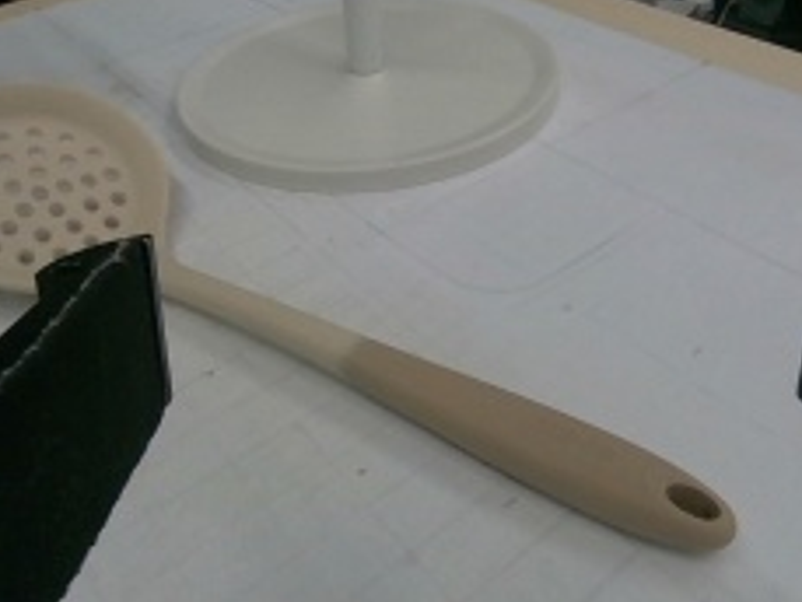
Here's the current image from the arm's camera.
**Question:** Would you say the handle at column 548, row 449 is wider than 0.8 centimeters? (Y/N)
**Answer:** Y

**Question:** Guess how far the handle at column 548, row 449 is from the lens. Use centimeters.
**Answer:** 21.1

